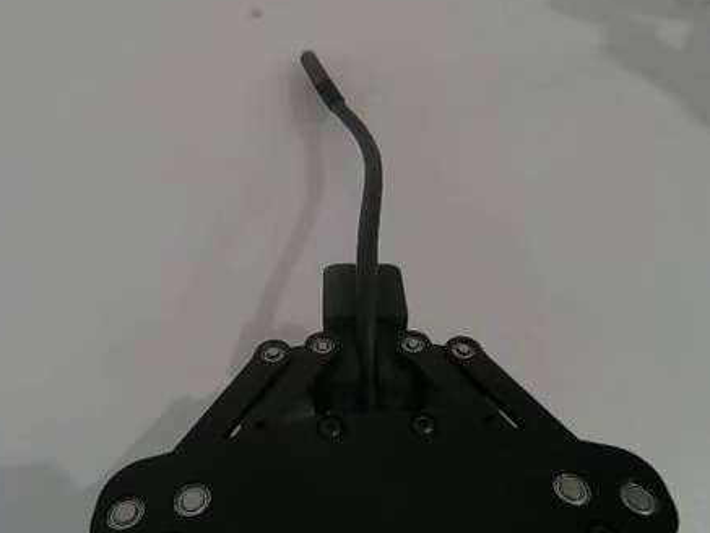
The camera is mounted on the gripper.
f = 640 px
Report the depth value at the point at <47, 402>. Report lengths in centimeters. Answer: 22.8cm
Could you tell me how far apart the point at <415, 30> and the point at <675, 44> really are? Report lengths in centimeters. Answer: 12.5cm
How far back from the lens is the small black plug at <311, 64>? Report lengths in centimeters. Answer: 29.3cm
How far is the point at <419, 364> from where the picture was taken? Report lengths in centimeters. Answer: 14.8cm
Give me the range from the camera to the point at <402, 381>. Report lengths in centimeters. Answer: 15.1cm
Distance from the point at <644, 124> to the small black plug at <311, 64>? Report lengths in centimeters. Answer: 15.2cm
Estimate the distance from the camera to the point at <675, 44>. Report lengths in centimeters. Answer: 30.4cm
